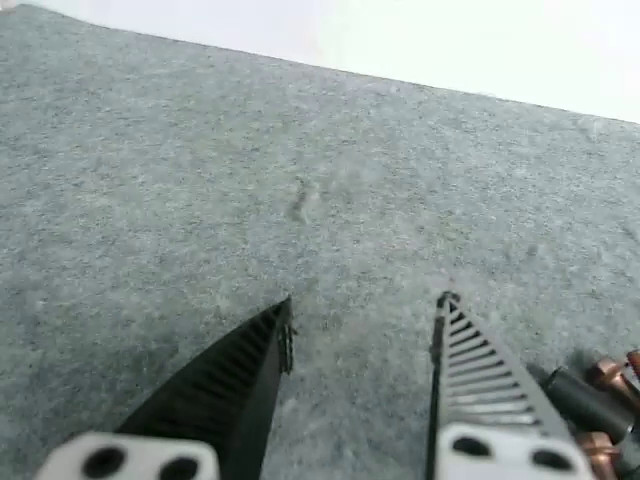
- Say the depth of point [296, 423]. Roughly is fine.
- 0.19 meters
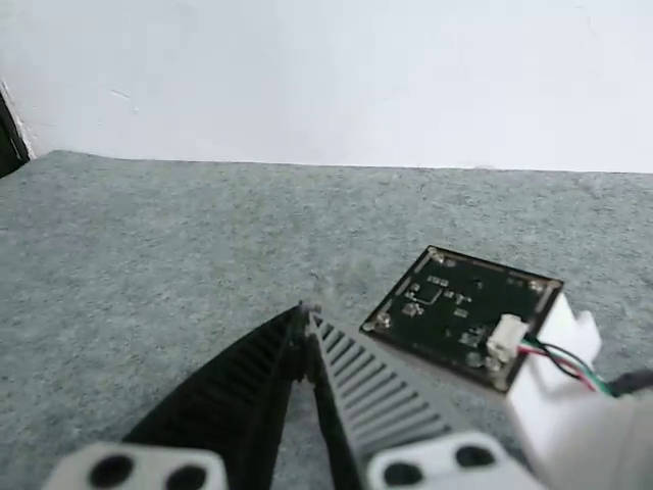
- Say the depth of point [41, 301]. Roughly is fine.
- 0.33 meters
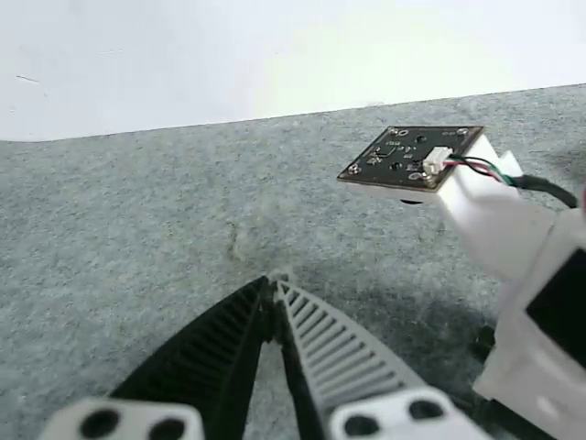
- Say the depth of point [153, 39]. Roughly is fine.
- 0.41 meters
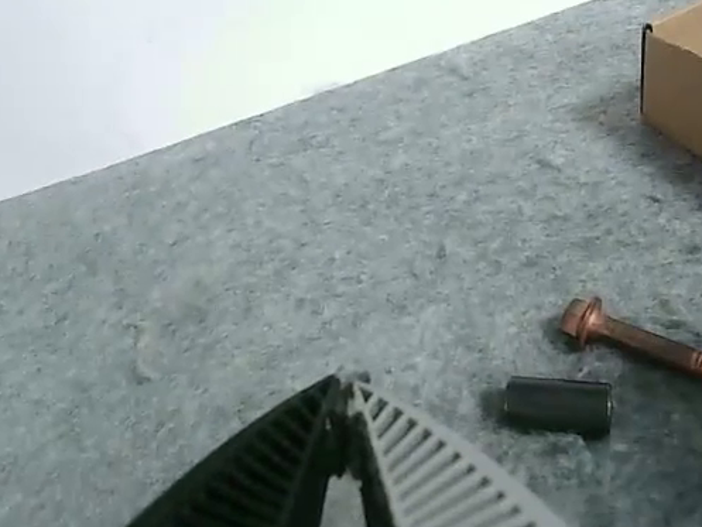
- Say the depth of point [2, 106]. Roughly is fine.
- 0.42 meters
